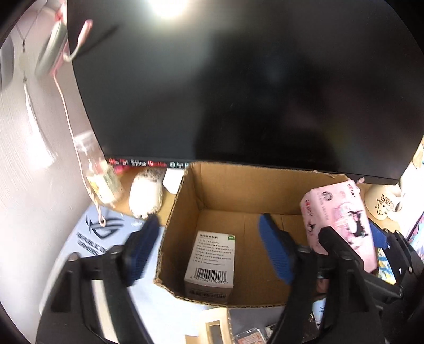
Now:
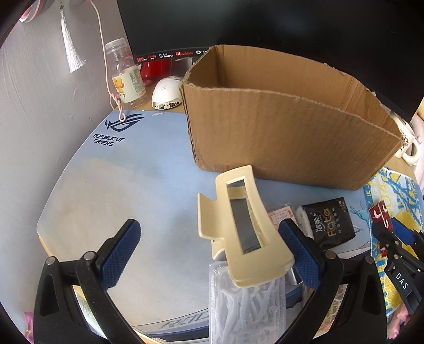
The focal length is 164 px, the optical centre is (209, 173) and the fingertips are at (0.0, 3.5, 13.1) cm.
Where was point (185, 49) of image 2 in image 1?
[158, 159]
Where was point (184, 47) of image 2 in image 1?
[156, 156]
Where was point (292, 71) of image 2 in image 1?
[277, 184]
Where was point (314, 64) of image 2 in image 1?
[299, 174]
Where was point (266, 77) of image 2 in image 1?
[248, 193]
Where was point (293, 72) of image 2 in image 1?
[278, 185]
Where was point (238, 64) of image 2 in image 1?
[218, 182]
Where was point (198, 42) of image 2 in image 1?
[172, 151]
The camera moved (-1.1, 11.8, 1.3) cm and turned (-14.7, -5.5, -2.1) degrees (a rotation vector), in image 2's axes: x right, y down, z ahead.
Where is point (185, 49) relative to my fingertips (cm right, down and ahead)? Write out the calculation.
Match in image 1: (158, 159)
Lens distortion: too large to triangulate
Depth by eye: about 20.0 cm
Right of the camera: about -3.8 cm
Down from the camera: about -19.6 cm
Offset = (right, down, depth) - fingertips = (-3.8, -19.6, 20.0) - (0.0, 3.5, 13.1) = (-3.8, -23.1, 6.9) cm
Between the fingers? no
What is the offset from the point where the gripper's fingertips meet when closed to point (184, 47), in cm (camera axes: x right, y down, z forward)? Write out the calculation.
Match in image 1: (156, 156)
Lens distortion: too large to triangulate
Depth by eye: about 19.8 cm
Right of the camera: about -4.0 cm
Down from the camera: about -19.9 cm
Offset = (right, down, depth) - fingertips = (-4.0, -19.9, 19.8) - (0.0, 3.5, 13.1) = (-4.0, -23.4, 6.7) cm
Between the fingers? no
